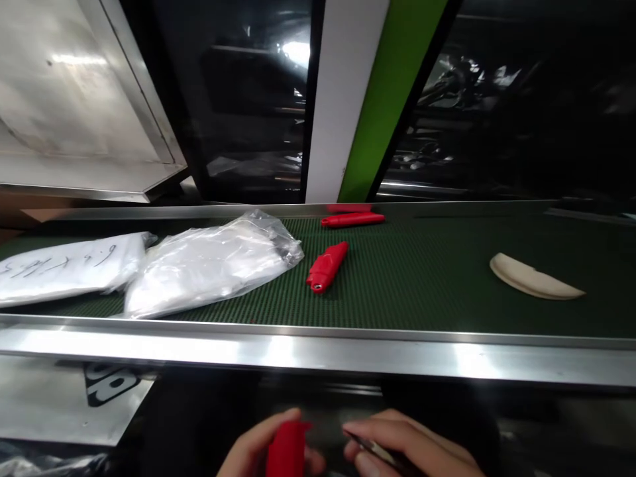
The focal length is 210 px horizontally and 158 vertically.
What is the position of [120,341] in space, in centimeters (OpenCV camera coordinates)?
(-24.7, 17.1, 25.2)

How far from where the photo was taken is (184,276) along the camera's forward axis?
0.996 ft

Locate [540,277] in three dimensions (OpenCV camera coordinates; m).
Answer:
(0.303, 0.071, 0.299)

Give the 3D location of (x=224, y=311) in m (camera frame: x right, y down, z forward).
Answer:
(-0.127, 0.133, 0.281)

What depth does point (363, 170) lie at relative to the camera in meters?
0.490

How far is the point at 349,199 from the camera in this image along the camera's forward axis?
56.3cm

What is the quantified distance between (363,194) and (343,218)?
177 mm

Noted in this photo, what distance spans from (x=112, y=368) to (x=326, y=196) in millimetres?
666

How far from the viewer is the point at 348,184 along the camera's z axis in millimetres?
527

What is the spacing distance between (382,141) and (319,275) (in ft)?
1.250

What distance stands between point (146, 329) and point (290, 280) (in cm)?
19.6

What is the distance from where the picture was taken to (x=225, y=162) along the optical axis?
29.56 inches

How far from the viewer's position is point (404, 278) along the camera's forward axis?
0.679 metres

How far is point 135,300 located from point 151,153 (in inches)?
14.92

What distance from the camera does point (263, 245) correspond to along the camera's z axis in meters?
0.354

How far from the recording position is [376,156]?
1.524 ft

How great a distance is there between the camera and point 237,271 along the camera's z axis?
32.6 centimetres

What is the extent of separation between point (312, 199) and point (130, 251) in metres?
0.389
